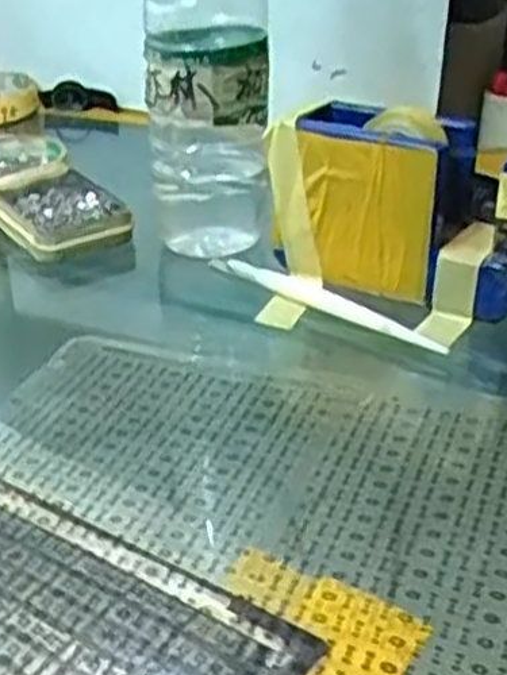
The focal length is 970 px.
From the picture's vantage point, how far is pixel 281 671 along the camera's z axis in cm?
28.1

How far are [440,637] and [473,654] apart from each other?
0.010 metres

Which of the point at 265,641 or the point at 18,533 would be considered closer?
the point at 265,641

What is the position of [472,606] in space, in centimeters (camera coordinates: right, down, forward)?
(6.8, 8.4, 30.6)

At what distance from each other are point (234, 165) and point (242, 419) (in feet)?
0.689

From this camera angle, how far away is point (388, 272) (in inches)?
19.52

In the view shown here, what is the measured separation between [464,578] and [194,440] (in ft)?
0.401

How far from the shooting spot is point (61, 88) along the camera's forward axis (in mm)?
822

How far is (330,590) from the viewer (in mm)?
310

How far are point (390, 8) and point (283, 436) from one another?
1.278 ft

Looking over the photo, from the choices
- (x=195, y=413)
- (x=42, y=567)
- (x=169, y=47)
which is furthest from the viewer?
(x=169, y=47)

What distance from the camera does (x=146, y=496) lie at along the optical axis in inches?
14.01

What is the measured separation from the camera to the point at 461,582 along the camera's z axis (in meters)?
0.315

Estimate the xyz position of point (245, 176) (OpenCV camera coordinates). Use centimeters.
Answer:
(-0.5, -9.0, 55.2)

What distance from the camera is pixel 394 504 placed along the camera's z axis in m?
0.349

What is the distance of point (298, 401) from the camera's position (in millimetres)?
410

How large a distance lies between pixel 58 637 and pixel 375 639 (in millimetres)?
96

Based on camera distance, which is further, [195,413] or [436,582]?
[195,413]

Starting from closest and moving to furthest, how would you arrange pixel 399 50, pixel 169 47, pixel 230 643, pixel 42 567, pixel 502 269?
1. pixel 230 643
2. pixel 42 567
3. pixel 502 269
4. pixel 169 47
5. pixel 399 50

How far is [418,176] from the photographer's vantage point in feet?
1.528

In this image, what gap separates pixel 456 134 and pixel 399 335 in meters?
0.103

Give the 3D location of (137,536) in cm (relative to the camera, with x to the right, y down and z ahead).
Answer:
(-4.1, 7.0, 33.5)

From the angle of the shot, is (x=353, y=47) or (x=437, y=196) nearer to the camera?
(x=437, y=196)
